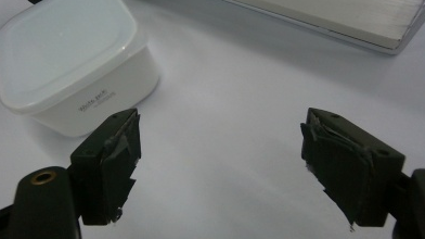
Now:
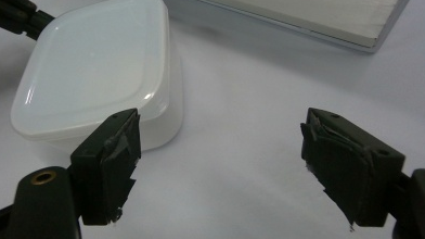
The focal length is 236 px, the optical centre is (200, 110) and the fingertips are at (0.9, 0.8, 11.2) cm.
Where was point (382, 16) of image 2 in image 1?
[406, 17]
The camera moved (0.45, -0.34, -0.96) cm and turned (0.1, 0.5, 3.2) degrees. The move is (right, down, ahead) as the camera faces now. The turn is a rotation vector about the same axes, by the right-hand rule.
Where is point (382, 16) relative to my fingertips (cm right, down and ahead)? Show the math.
Same point in image 1: (406, 17)
Lens distortion: small
Without the rotation = (406, 17) rotated by (-0.1, -0.5, -3.2) degrees = (397, 7)
Shift in x = 397 − 382 = 15 px
Pixels from centre = 397 − 200 = 197 px
Depth = (focal length × move right − pixels from centre × move ahead) / shift = (236 × 0.45 − 197 × (-0.96)) / 15 = (106.2 − (-189.12)) / 15 = 295.32 / 15 = 19.7 cm
Right of the camera = (x − centre x) × depth / focal length = (382 − 200) × 19.7 / 236 = 15.2 cm
Down from the camera = (y − centre y) × depth / focal length = (16 − 110) × 19.7 / 236 = -7.8 cm
From the fingertips = (right, down, depth) − fingertips = (15.2, -7.8, 19.7) − (0.9, 0.8, 11.2) = (14.3, -8.6, 8.5) cm
Between the fingers? no
